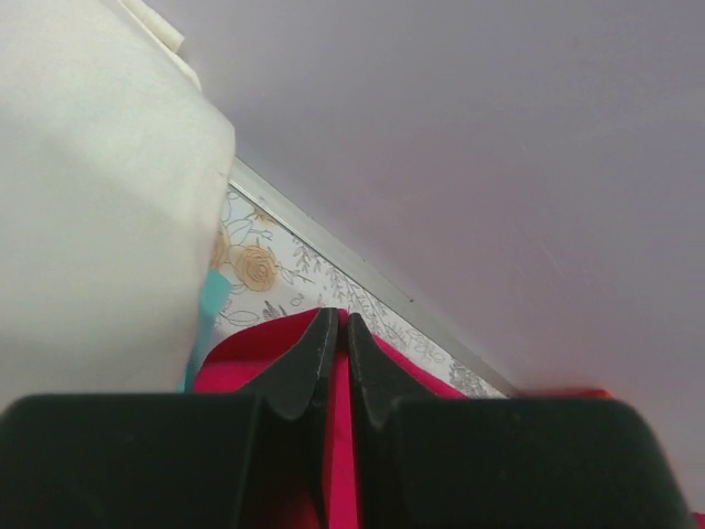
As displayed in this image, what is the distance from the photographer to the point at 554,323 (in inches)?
15.39

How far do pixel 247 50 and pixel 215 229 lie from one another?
0.097m

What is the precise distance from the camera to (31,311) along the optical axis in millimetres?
122

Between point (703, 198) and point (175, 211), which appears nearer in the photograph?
point (175, 211)

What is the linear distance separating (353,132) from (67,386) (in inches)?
7.21

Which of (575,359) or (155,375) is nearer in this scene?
(155,375)

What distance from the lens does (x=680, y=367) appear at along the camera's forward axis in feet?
1.367

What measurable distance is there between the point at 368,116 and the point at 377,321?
0.510 ft

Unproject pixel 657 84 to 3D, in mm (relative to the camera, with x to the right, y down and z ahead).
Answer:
(134, -79, 183)

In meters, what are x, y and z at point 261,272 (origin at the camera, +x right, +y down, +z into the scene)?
(-0.048, 0.002, 0.253)

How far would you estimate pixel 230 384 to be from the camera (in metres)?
0.178

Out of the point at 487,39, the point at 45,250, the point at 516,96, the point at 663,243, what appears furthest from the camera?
the point at 663,243

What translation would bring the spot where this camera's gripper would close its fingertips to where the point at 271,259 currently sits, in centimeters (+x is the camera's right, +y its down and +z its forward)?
(-4.2, -2.3, 11.0)

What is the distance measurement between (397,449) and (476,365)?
0.433 metres

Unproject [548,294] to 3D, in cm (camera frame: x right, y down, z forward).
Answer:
(16.7, 2.1, 35.1)

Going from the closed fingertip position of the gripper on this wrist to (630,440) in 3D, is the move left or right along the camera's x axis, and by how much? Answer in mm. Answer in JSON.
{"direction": "right", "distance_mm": 23}

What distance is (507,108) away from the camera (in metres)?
0.208

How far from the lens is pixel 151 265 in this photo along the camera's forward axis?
0.484 ft

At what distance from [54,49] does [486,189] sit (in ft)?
0.716

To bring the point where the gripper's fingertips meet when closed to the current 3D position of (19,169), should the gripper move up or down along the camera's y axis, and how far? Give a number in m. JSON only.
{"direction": "up", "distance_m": 0.048}

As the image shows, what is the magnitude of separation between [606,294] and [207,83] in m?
0.319

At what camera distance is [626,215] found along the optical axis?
254 millimetres

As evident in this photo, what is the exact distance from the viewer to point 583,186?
242 mm

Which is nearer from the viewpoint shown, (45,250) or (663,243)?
(45,250)

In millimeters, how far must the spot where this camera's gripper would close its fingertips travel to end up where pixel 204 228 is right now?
65

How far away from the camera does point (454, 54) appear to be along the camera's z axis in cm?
19.0

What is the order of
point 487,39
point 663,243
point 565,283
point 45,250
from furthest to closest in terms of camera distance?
point 565,283 > point 663,243 > point 487,39 > point 45,250
